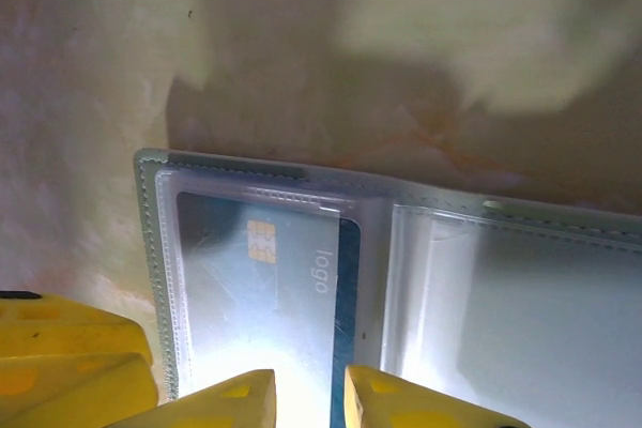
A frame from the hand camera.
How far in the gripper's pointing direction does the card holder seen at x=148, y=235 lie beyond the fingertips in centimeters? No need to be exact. 6 centimeters
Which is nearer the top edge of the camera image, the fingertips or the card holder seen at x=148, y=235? the card holder seen at x=148, y=235
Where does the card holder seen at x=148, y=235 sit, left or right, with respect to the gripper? left
